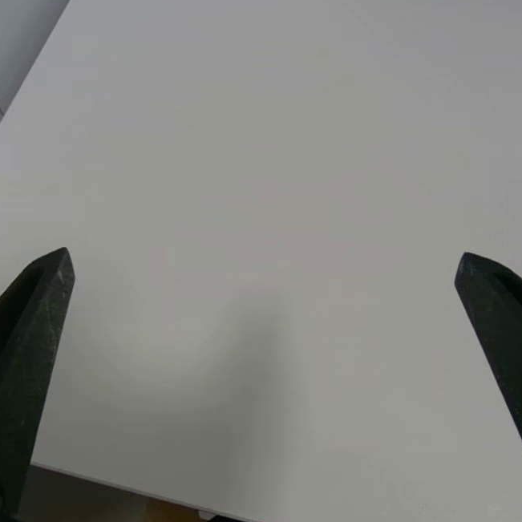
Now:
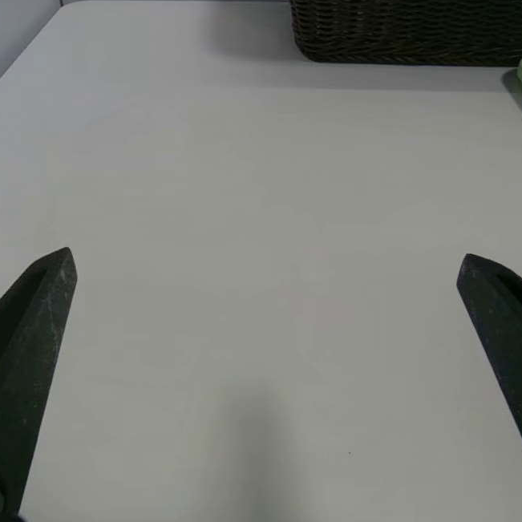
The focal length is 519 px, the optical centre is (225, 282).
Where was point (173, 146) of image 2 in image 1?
[301, 19]
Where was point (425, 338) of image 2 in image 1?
out of view
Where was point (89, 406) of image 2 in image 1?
[210, 292]
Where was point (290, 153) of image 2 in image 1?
[426, 39]
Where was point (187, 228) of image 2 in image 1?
[308, 122]
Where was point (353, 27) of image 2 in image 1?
out of view
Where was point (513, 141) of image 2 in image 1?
out of view
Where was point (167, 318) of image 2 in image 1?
[282, 217]
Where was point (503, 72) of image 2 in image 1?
out of view
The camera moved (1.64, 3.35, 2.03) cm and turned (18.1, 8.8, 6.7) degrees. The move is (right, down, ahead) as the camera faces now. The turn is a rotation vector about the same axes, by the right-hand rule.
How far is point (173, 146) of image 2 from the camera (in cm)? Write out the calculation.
Match in image 1: (301, 19)
Lens distortion: small
Corrected for the turn = (301, 19) rotated by (-18.1, -8.8, -6.7) degrees = (198, 201)
Shift in y = 201 − 146 = 55 px
Pixels from centre = 201 − 282 = -81 px
Depth = (focal length × move down − pixels from centre × move ahead) / shift = (519 × 3.35 − (-81) × 2.03) / 55 = (1738.65 − (-164.43)) / 55 = 1903.08 / 55 = 34.6 cm
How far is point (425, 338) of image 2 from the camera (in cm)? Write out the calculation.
Match in image 1: out of view, so can't triangulate
Estimated depth ≈ 23.4 cm
